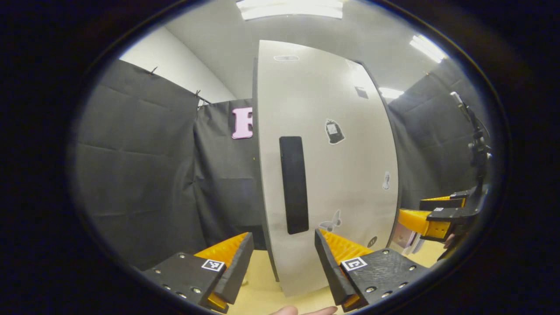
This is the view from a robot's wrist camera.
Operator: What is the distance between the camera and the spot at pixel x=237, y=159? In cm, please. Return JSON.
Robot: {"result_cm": 107.3}
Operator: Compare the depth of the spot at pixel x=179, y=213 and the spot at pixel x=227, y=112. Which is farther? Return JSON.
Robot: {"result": "spot at pixel x=227, y=112"}
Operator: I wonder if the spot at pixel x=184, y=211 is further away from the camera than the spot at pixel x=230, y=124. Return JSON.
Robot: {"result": false}
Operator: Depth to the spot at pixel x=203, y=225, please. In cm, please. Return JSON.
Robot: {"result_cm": 86.5}
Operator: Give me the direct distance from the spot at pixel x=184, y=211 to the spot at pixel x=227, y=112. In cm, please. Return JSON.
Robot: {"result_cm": 108.0}
